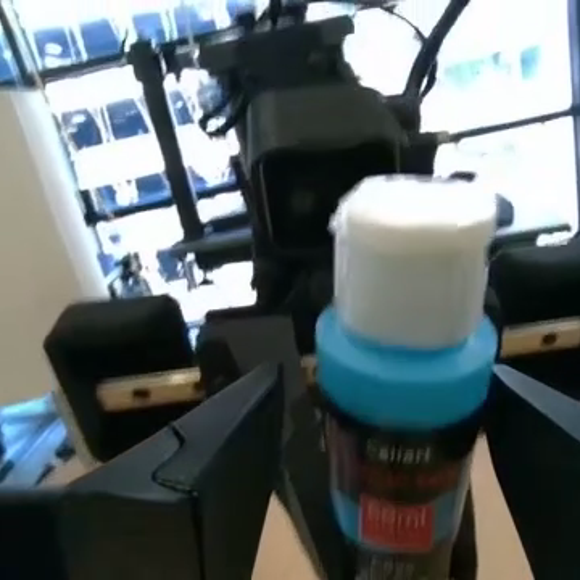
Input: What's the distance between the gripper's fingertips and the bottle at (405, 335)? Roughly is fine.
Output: about 1 in
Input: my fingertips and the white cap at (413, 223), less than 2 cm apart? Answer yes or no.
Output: no
